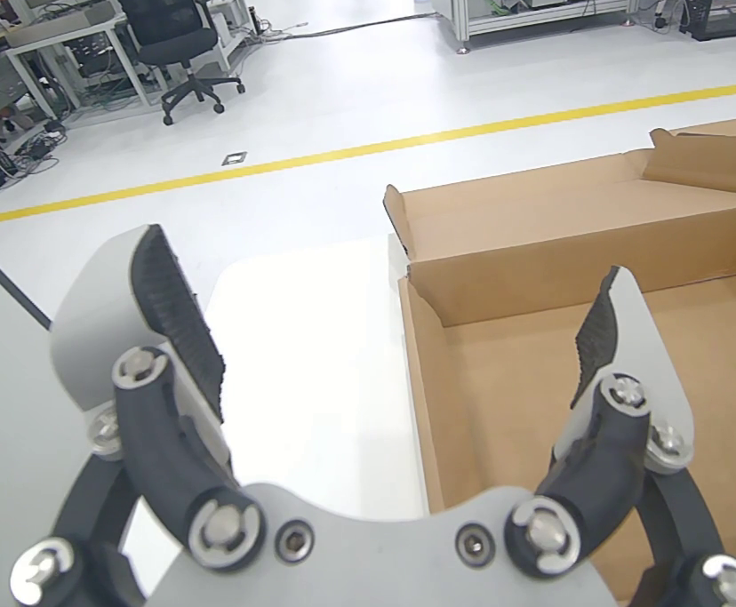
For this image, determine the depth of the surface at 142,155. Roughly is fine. It's roughly 249 cm from the lens.
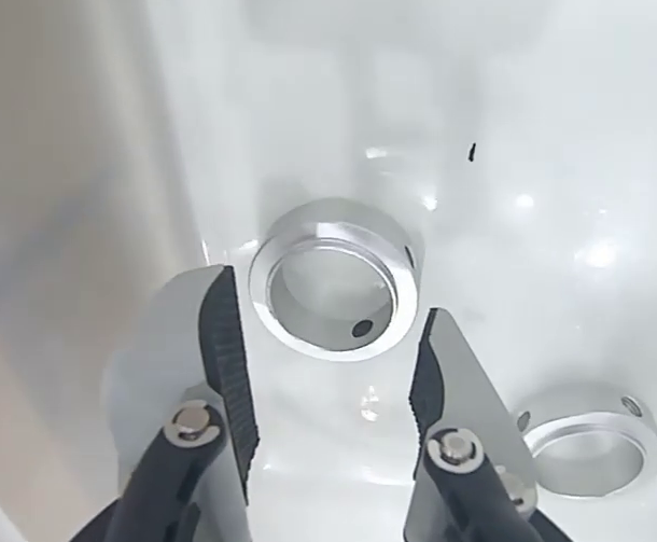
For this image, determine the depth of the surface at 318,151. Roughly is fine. It's roughly 14 cm from the lens.
